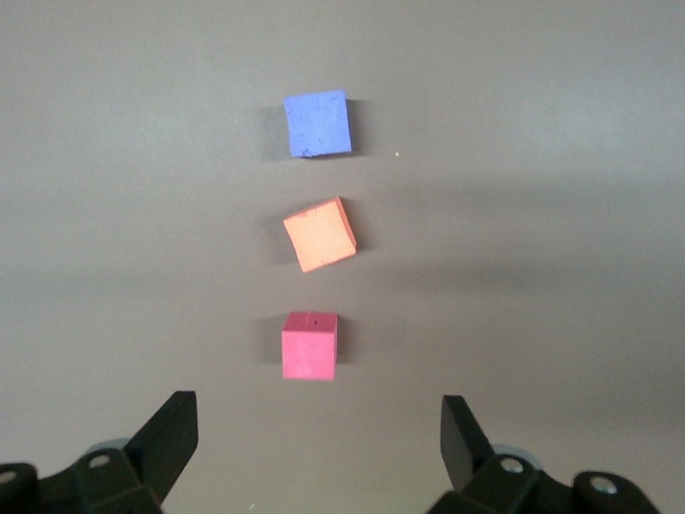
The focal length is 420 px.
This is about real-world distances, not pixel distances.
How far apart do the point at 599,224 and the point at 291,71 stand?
1.306ft

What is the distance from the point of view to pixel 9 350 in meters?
0.55

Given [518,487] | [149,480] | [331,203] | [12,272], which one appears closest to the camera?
[518,487]

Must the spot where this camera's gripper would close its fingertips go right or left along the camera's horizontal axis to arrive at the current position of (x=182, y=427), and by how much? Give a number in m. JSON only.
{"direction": "left", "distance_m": 0.044}

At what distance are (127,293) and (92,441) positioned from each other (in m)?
0.24

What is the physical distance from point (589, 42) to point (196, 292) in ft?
1.75

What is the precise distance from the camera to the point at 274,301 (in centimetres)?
52.3

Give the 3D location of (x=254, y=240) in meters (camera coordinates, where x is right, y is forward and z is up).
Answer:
(-0.111, 0.505, 0.026)

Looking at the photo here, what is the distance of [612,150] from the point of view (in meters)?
0.47

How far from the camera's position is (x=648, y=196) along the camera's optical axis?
1.567ft

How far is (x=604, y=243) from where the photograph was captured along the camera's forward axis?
19.39 inches

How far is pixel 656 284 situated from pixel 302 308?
0.44 meters

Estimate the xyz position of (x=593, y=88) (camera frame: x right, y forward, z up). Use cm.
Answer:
(27.2, 45.1, 19.0)

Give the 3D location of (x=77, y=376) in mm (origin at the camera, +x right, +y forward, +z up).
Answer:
(-364, 558, -156)

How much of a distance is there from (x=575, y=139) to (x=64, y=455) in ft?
2.60

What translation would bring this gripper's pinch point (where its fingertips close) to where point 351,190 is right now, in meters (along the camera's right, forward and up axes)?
(0.017, 0.323, 0.146)

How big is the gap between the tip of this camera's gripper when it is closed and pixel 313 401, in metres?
0.41

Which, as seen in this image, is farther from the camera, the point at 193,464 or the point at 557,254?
the point at 193,464

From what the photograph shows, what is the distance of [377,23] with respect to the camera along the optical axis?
0.44 m

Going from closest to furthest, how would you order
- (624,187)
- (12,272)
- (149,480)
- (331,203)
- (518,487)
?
(518,487) < (149,480) < (331,203) < (624,187) < (12,272)

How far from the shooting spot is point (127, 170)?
0.49 m

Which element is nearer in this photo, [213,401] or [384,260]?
[384,260]

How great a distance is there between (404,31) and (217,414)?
53.0cm

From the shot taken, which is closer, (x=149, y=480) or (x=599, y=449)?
(x=149, y=480)

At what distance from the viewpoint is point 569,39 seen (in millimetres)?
440

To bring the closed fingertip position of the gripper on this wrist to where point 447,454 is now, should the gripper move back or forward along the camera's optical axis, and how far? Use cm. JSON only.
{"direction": "back", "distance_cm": 2.6}

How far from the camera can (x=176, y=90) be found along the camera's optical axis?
464 mm
